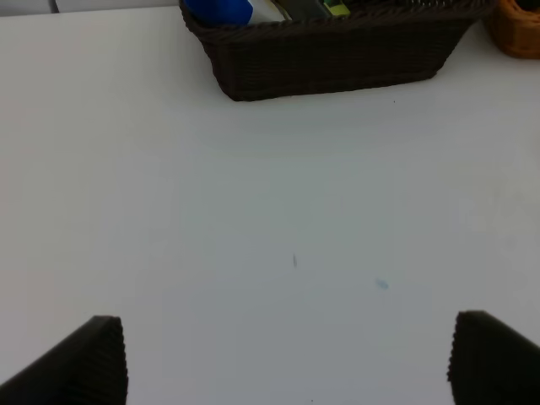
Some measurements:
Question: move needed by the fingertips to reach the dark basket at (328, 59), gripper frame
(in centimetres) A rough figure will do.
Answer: 5 cm to the right, then 1 cm up, then 42 cm forward

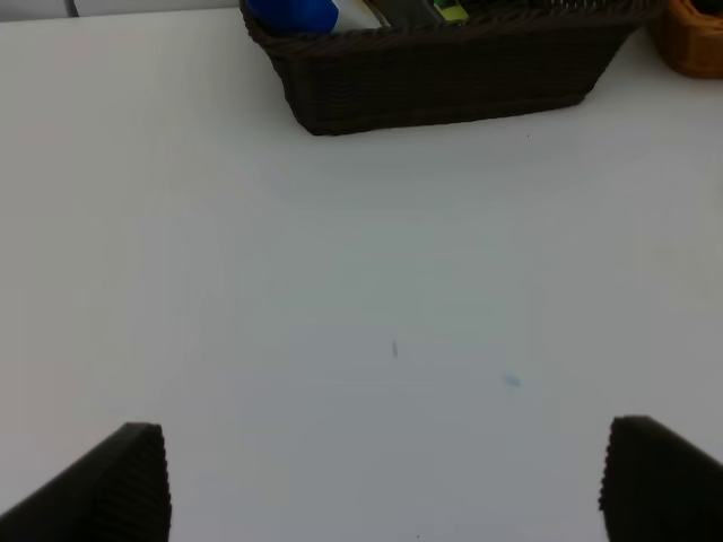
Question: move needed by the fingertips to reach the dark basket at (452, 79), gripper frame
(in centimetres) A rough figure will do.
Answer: 6 cm to the right, then 1 cm up, then 42 cm forward

